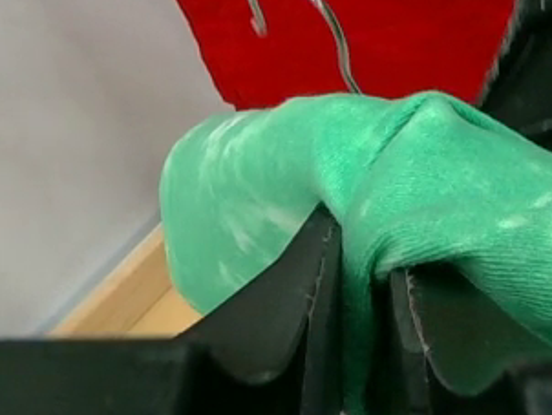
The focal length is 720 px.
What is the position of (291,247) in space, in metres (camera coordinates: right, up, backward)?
(0.003, -0.006, -0.115)

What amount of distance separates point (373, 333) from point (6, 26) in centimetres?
56.2

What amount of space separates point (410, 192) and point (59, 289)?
0.660 m

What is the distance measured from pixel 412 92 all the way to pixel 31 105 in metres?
0.354

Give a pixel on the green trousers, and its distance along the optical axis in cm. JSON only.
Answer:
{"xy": [534, 225], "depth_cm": 10.6}

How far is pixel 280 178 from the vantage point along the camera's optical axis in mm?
144

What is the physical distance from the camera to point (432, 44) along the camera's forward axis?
40.8cm

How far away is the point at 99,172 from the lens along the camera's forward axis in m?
0.705

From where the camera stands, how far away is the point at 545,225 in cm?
10.6

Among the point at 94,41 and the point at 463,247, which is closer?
the point at 463,247

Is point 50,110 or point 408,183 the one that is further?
point 50,110

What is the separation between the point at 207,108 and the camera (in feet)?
2.476

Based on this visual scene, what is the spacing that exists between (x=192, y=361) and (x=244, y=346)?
0.123 ft

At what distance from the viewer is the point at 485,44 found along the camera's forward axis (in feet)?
1.280

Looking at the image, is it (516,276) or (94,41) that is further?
(94,41)

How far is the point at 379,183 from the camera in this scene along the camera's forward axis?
0.116m

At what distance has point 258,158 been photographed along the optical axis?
0.495 ft

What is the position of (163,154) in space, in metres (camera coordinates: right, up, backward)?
(-0.113, 0.055, -0.744)
